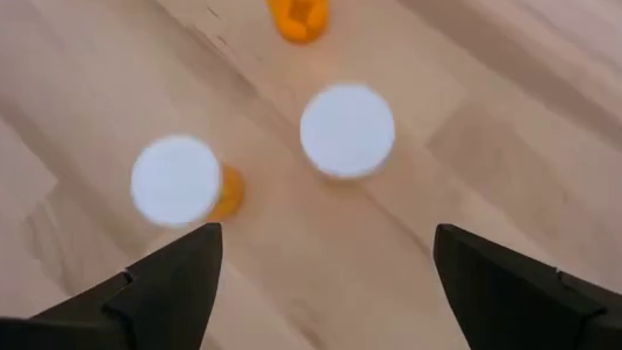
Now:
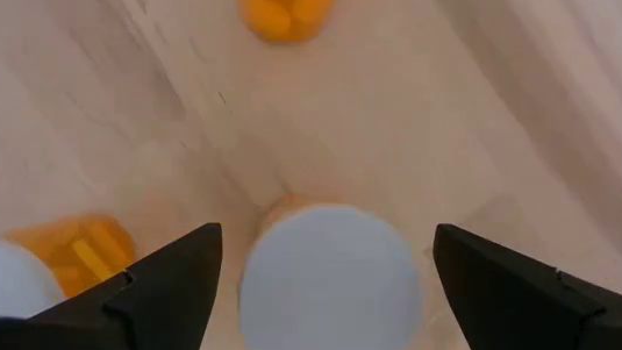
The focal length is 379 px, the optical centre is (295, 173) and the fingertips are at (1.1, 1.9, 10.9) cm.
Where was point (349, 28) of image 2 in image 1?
[345, 24]
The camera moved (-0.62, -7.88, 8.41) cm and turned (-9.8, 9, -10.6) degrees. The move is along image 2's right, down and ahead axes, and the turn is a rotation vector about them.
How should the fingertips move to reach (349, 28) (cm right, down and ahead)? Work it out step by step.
Match in image 1: (345, 24)
Lens distortion: small
Without the rotation = (345, 24) rotated by (9.8, -9, 10.6) degrees = (322, -46)
Disparity in y = -46 − 28 = -74 px
Pixels from centre = -46 − 173 = -219 px
Depth = (focal length × move down − pixels from centre × move ahead) / disparity = (379 × (-7.88) − (-219) × 8.41) / (-74) = (-2986.52 − (-1841.79)) / (-74) = -1144.73 / (-74) = 15.5 cm
Right of the camera = (x − centre x) × depth / focal length = (349 − 295) × 15.5 / 379 = 2.2 cm
Down from the camera = (y − centre y) × depth / focal length = (28 − 173) × 15.5 / 379 = -5.9 cm
From the fingertips = (right, down, depth) − fingertips = (2.2, -5.9, 15.5) − (1.1, 1.9, 10.9) = (1.1, -7.8, 4.6) cm
Between the fingers? no
